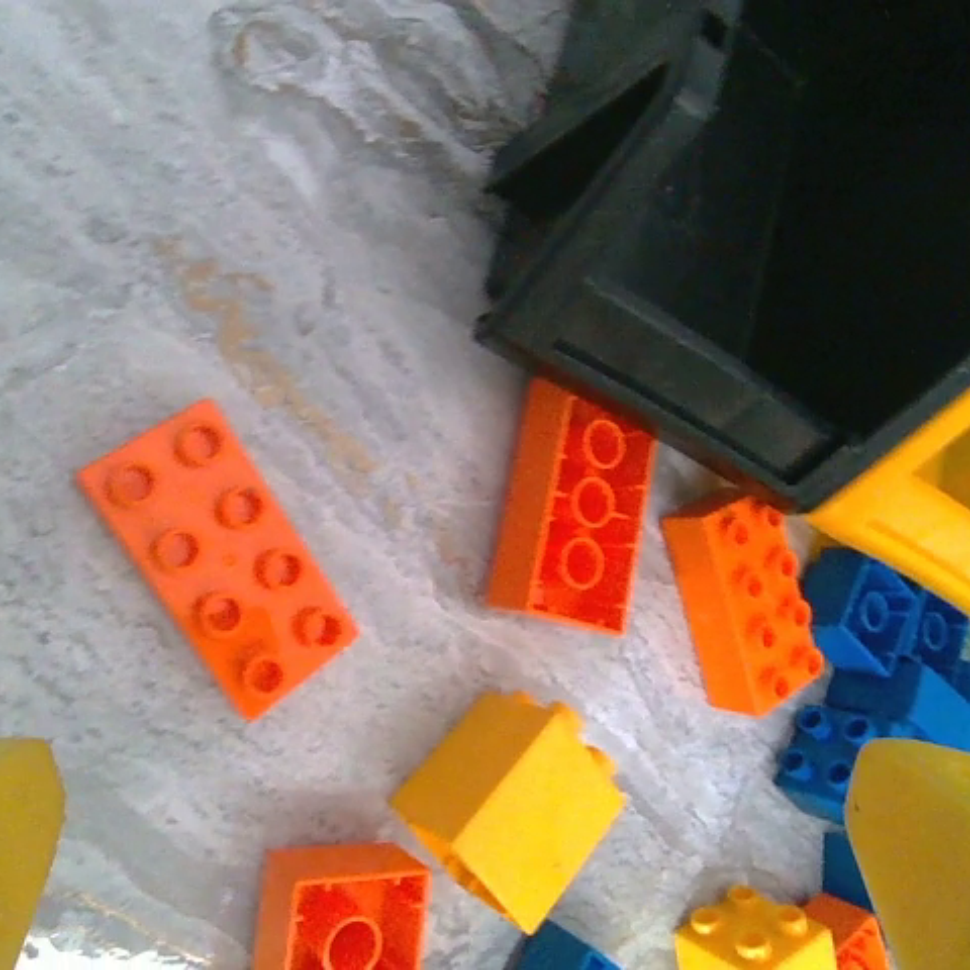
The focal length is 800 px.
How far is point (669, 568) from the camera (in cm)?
24.6
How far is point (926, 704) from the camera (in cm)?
25.6
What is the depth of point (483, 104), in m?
0.222
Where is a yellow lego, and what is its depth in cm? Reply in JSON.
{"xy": [510, 803], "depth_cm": 17.4}
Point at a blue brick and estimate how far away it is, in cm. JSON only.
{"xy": [843, 880], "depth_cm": 26.6}
